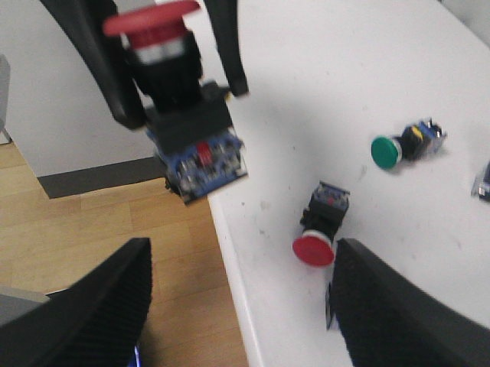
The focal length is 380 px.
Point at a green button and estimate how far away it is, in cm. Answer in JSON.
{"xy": [385, 149], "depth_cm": 41.9}
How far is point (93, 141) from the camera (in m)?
1.09
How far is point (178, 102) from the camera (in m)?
0.15
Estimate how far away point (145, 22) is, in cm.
13.1
